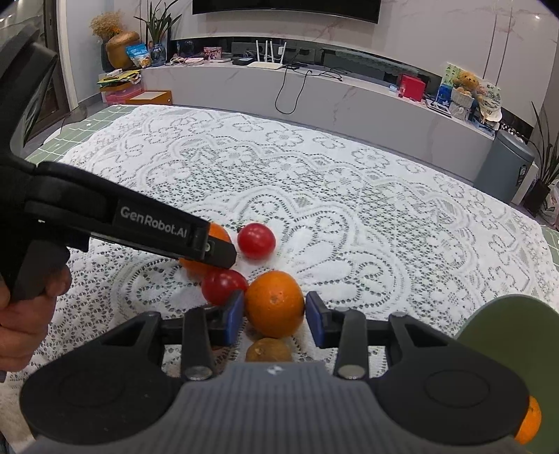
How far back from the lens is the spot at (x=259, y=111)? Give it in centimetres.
148.0 cm.
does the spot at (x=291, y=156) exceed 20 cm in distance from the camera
Yes.
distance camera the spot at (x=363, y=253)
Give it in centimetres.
23.9 cm.
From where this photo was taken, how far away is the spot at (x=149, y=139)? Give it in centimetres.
38.6 cm.
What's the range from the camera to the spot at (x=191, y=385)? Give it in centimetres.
4.9 cm.
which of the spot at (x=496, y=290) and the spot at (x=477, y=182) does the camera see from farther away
The spot at (x=477, y=182).
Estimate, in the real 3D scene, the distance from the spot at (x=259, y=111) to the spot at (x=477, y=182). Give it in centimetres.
135.4 cm.
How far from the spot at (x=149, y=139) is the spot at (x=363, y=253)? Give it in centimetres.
37.6 cm.
